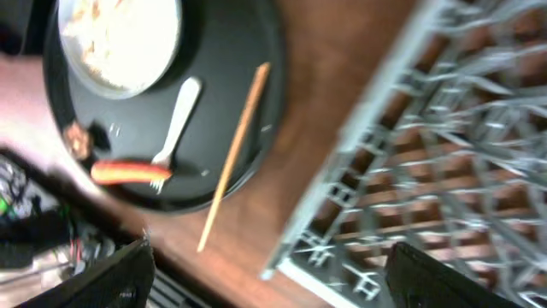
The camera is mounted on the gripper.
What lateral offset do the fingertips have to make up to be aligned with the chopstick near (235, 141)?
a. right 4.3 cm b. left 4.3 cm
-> b
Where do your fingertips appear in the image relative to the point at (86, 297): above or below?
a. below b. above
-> b
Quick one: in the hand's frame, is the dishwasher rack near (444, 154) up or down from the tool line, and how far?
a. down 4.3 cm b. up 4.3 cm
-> a
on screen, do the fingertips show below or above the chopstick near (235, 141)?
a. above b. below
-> b
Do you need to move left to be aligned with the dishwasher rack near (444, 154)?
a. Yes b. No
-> b
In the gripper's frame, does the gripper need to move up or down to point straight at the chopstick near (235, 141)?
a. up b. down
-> b
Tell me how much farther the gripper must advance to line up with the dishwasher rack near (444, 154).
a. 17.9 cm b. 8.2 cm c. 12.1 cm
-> a
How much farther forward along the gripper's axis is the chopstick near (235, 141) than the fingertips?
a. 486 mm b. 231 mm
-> b
